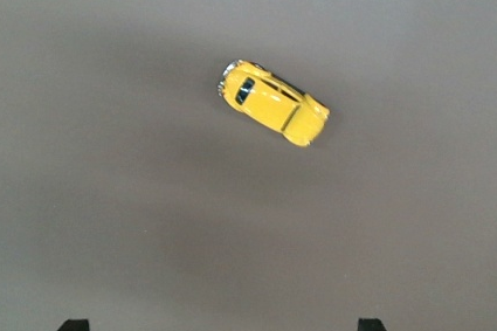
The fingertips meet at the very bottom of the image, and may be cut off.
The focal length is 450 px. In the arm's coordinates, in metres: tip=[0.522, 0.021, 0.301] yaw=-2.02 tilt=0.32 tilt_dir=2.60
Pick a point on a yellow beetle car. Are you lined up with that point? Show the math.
Yellow beetle car: pixel (254, 92)
Spot straight below the gripper: (250, 104)
Gap right in the image ~ 0.003 m
Gap up in the image ~ 0.012 m
Image right, in the arm's axes = (cos(yaw), sin(yaw)) = (cos(-2.02), sin(-2.02)) = (-0.434, -0.901)
Image up, in the arm's axes = (-sin(yaw), cos(yaw)) = (0.901, -0.434)
Move = gap right * image right + gap up * image up = 0.003 * (-0.434, -0.901) + 0.012 * (0.901, -0.434) = (0.010, -0.008) m
Goal = tip + move = (0.522, 0.021) + (0.010, -0.008) = (0.532, 0.013) m
Distance to move = sqrt(0.010**2 + (-0.008)**2) = 0.013 m
Lined up (within 0.02 m)? 0.013 < 0.02, so yes
